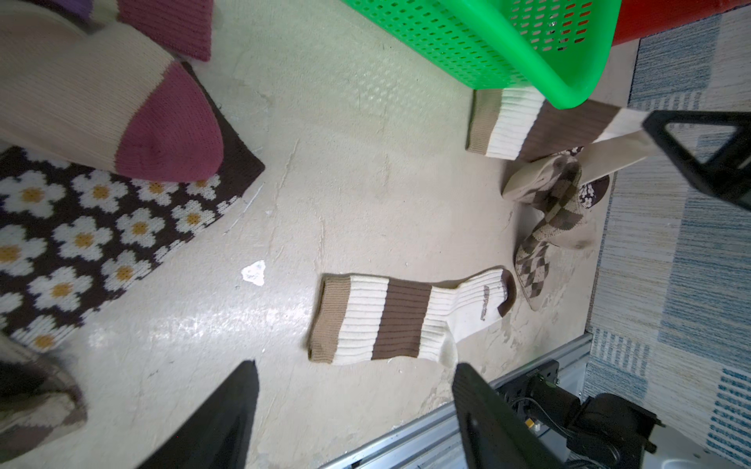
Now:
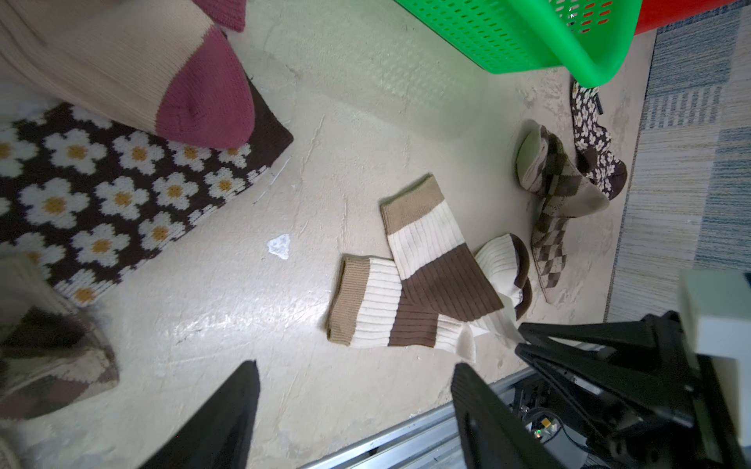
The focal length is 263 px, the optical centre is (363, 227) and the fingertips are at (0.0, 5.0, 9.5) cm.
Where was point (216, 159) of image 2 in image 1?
[184, 192]
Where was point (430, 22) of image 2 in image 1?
[407, 41]
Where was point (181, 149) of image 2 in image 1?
[146, 185]
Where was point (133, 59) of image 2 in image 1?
[87, 102]
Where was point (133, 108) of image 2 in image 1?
[90, 151]
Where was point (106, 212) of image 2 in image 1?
[66, 255]
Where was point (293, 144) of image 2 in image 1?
[265, 171]
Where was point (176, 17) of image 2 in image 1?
[132, 56]
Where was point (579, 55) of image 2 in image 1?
[549, 78]
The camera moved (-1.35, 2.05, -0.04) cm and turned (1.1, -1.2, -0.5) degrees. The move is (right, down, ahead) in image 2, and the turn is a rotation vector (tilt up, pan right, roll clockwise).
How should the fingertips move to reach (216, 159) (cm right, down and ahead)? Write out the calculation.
Match in image 1: (184, 192)
Lens distortion: small
Without the rotation = (184, 192) rotated by (-1.1, 1.2, 0.5) degrees = (193, 196)
Shift in y = 196 - 159 = 37 px
Pixels from centre = 196 - 227 = -31 px
Depth = (focal length * move down - pixels from centre * move ahead) / shift = (263 * 2.05 - (-31) * (-0.04)) / 37 = (539.15 - 1.24) / 37 = 537.91 / 37 = 14.5 cm
Right of the camera ≈ -8.1 cm
Down from the camera ≈ -3.5 cm
From the fingertips = (right, down, depth) - fingertips = (-8.1, -3.5, 14.5) - (0.0, 5.0, 9.5) = (-8.1, -8.5, 5.0) cm
Is that point where the fingertips would close? no
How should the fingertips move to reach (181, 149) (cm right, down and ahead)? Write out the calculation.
Match in image 1: (146, 185)
Lens distortion: small
Without the rotation = (146, 185) rotated by (-1.1, 1.2, 0.5) degrees = (156, 189)
Shift in y = 189 - 149 = 40 px
Pixels from centre = 189 - 227 = -38 px
Depth = (focal length * move down - pixels from centre * move ahead) / shift = (263 * 2.05 - (-38) * (-0.04)) / 40 = (539.15 - 1.52) / 40 = 537.63 / 40 = 13.4 cm
Right of the camera ≈ -9.3 cm
Down from the camera ≈ -3.7 cm
From the fingertips = (right, down, depth) - fingertips = (-9.3, -3.7, 13.4) - (0.0, 5.0, 9.5) = (-9.3, -8.7, 3.9) cm
Is that point where the fingertips would close? no
